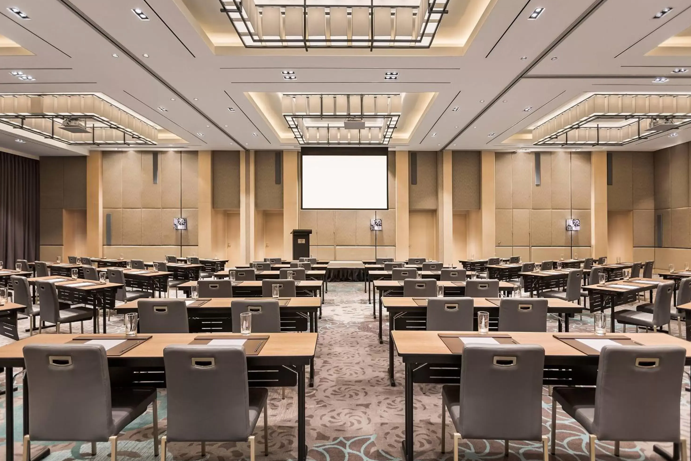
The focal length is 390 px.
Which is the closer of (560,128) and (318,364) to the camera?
(318,364)

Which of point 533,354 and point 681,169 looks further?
point 681,169

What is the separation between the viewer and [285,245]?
14.8 metres

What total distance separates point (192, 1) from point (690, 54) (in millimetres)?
8398

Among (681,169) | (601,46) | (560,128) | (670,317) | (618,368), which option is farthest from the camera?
(681,169)

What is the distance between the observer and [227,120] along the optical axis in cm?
1067

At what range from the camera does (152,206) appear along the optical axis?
588 inches

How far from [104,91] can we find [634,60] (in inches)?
412

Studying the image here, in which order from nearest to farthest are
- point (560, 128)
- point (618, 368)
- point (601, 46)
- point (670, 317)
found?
point (618, 368)
point (670, 317)
point (601, 46)
point (560, 128)

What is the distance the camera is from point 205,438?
2.08 meters

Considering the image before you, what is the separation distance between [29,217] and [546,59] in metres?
17.1

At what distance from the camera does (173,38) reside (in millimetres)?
6031

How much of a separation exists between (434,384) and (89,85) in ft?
28.8

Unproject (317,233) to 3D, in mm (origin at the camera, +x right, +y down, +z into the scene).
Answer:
(-1062, 117, 15053)

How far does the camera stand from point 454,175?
1489 centimetres

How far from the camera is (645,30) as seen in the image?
5781 millimetres

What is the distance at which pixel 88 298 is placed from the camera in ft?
18.4

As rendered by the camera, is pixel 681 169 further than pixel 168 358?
Yes

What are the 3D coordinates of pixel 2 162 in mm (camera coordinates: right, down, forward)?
(-11442, -2283, 13088)

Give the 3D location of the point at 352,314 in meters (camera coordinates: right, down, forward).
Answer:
(0.14, 1.62, 7.55)

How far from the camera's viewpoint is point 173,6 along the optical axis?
5.20 metres

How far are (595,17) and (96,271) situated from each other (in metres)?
8.95

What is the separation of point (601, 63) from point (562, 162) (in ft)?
28.5
